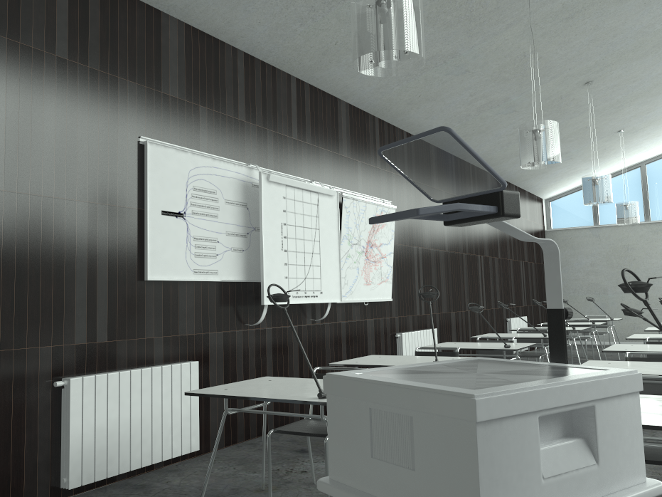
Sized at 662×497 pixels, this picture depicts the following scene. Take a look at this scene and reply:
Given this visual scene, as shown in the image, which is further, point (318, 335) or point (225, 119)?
point (318, 335)

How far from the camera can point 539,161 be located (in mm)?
5516

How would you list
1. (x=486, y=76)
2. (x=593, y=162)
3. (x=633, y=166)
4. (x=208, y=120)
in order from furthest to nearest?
1. (x=633, y=166)
2. (x=593, y=162)
3. (x=486, y=76)
4. (x=208, y=120)

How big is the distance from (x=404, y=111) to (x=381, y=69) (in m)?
4.38

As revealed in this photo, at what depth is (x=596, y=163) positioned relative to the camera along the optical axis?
12413 millimetres

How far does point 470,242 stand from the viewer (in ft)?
32.3

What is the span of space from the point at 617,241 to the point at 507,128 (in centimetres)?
568

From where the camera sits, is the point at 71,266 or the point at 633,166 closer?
the point at 71,266

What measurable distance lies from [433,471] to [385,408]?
0.59 ft

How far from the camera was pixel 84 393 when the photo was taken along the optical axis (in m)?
3.77

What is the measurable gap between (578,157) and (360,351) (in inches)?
277

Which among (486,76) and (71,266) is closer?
(71,266)

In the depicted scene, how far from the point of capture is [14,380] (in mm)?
3499

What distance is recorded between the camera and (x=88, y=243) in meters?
3.95

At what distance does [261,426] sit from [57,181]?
8.54ft

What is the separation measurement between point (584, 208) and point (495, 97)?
7.04 metres

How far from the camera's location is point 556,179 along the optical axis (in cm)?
1274

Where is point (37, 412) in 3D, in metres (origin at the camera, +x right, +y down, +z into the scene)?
(-1.66, 0.93, 3.60)

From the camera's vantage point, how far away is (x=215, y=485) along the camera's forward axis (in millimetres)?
3910

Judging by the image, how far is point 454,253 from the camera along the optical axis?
9.22 m

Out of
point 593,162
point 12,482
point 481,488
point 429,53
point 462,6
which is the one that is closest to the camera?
point 481,488

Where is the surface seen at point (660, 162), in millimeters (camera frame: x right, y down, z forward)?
(6944, -1807, 13164)

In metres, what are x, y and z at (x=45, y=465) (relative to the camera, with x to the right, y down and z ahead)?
(-1.63, 1.23, 3.63)
